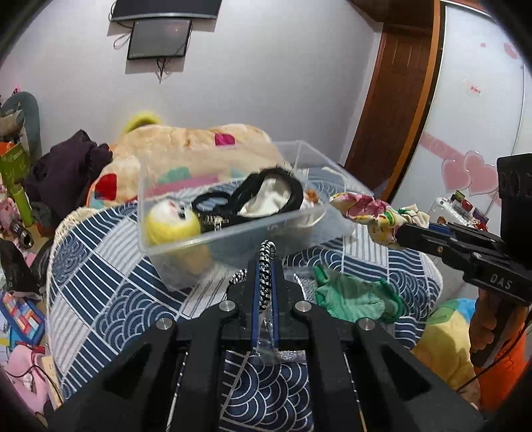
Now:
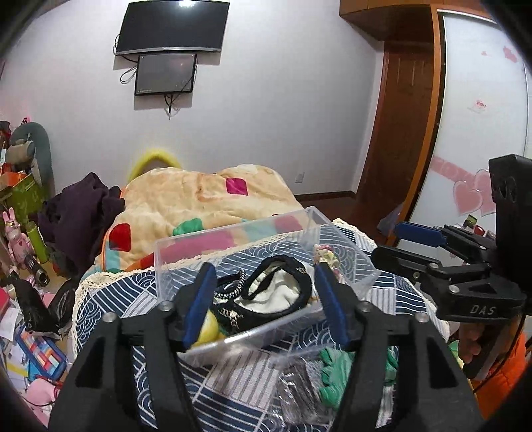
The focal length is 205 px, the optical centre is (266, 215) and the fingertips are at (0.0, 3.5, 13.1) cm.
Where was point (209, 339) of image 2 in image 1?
[189, 237]
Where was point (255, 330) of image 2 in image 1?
[241, 228]
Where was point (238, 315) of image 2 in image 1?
[223, 219]
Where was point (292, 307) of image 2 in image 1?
[283, 209]
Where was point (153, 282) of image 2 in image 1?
[135, 211]
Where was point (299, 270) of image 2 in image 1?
[290, 175]
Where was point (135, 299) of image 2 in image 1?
[115, 226]
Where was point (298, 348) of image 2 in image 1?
[288, 267]
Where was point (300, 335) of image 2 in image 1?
[290, 259]
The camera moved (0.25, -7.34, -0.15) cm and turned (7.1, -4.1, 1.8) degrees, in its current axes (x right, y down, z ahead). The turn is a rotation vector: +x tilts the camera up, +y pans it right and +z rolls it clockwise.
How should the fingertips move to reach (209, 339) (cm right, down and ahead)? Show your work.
Same point in image 1: (189, 237)
Lens distortion: too large to triangulate
Depth by eye ~ 15.5 cm
Right of the camera ~ -5.2 cm
Down from the camera ~ 11.3 cm
Offset = (right, down, depth) - fingertips = (-5.2, 11.3, 15.5) - (0.0, 3.5, 13.1) = (-5.2, 7.8, 2.4) cm
Between the fingers? no
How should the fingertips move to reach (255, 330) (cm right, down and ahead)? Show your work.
Same point in image 1: (241, 228)
Lens distortion: too large to triangulate
Depth by eye ~ 16.2 cm
Right of the camera ~ -1.0 cm
Down from the camera ~ 10.3 cm
Offset = (right, down, depth) - fingertips = (-1.0, 10.3, 16.2) - (0.0, 3.5, 13.1) = (-1.0, 6.8, 3.1) cm
Between the fingers? no
